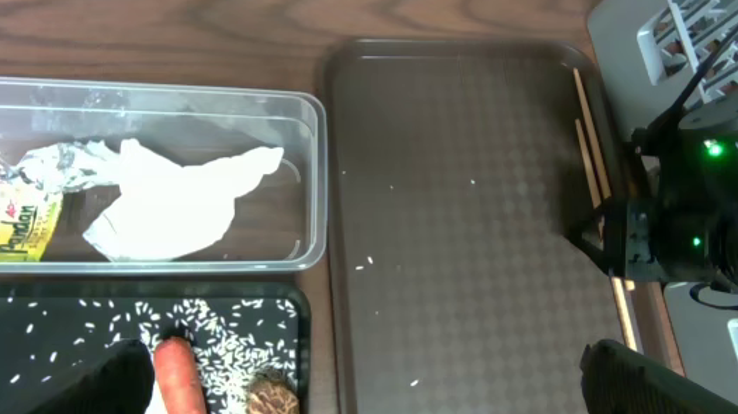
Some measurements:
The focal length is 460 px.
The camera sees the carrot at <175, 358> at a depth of 339 mm.
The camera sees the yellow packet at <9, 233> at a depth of 327 mm.
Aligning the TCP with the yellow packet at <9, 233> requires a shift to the left.
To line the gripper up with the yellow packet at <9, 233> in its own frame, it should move 261 mm to the left and 91 mm down.
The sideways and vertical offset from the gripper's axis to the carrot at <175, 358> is 146 mm to the left and 181 mm down.
